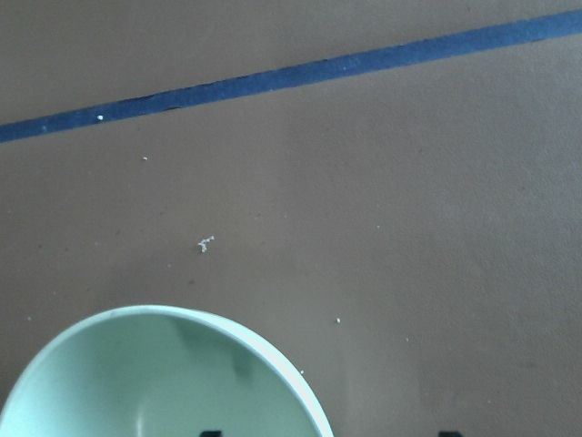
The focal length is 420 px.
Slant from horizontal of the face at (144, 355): 57 degrees
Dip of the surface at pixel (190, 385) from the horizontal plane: 8 degrees
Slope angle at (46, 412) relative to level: 63 degrees
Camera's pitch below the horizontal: 77 degrees
